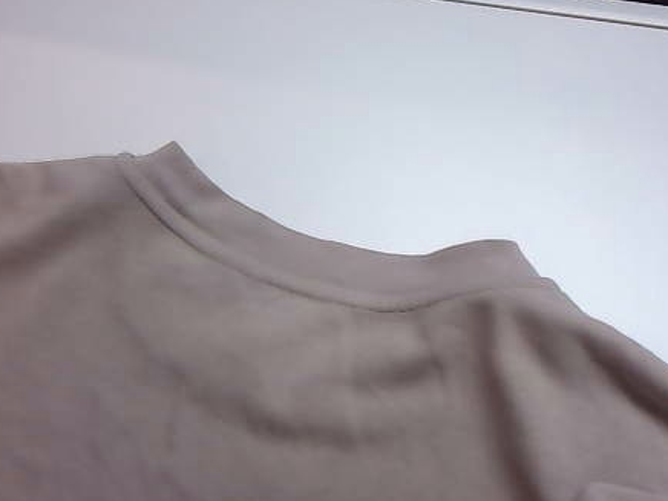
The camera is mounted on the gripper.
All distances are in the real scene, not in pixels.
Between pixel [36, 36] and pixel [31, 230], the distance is 0.13 m.
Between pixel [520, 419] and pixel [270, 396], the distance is 0.10 m.
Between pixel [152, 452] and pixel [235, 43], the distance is 0.21 m.
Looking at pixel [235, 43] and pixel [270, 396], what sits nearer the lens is pixel [270, 396].
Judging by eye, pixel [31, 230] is 0.34 m from the camera.
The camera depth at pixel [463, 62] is 0.34 m.
